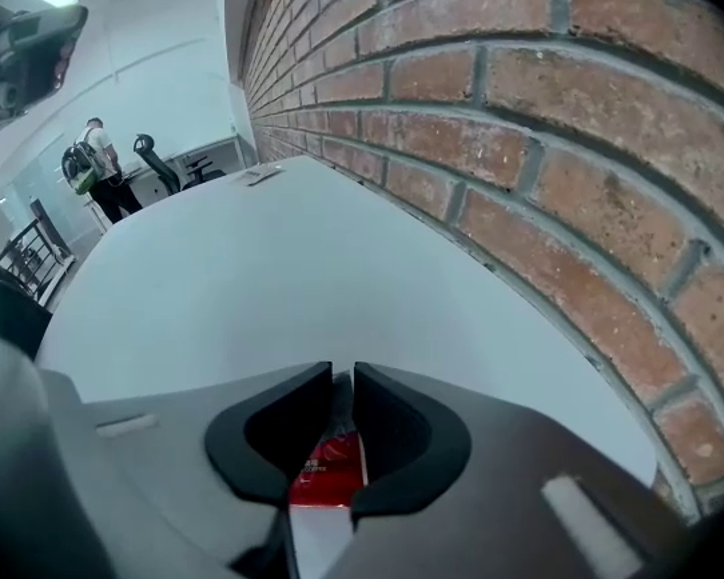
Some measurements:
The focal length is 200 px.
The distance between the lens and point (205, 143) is 1.680 meters.
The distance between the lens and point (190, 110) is 1.327 meters.
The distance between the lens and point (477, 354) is 0.127 meters.
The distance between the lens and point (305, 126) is 0.411 meters.
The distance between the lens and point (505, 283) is 0.165 meters.
